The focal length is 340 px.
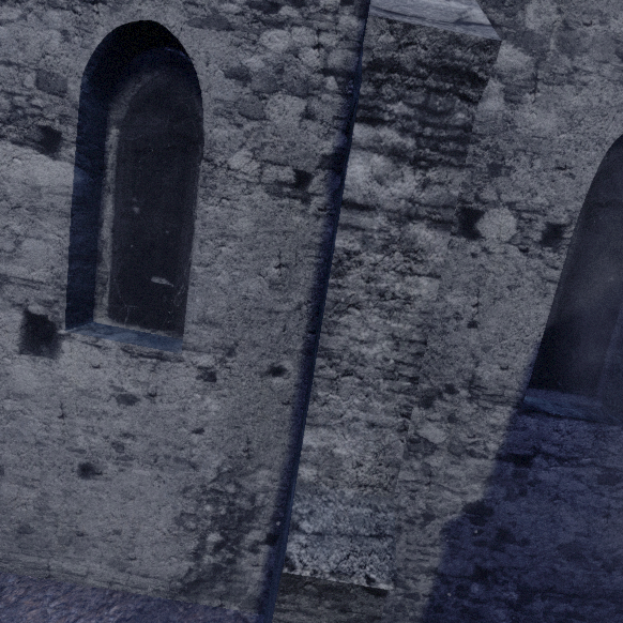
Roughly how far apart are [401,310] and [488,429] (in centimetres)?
205

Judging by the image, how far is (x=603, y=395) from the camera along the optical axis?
3.52 m

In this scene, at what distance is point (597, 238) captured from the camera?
3.23m

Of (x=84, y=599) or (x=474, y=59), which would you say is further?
(x=84, y=599)

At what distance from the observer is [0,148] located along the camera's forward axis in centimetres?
290

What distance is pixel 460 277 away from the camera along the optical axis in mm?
2990

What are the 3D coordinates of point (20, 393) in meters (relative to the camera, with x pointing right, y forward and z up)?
(-2.73, 3.28, -0.77)

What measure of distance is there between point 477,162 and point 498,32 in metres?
0.98

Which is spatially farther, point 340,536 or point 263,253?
point 263,253

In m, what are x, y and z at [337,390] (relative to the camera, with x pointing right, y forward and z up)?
(0.16, 2.02, -0.46)

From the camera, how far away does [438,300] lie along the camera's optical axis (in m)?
3.03

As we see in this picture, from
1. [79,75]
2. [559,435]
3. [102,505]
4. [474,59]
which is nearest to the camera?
[474,59]

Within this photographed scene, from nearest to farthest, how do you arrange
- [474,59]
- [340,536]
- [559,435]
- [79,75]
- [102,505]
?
[474,59] → [340,536] → [79,75] → [559,435] → [102,505]

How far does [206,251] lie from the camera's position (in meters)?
3.01

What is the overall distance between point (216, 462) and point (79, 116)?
330 centimetres

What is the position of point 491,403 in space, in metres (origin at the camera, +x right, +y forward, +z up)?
(1.68, 3.18, -0.85)

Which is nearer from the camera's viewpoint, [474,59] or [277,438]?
[474,59]

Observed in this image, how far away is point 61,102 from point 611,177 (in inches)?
193

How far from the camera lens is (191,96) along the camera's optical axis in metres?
3.13

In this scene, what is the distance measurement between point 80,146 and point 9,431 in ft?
9.06

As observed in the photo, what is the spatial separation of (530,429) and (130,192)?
4.44 m

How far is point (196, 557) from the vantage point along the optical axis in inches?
140

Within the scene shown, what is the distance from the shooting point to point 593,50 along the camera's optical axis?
2.65 m
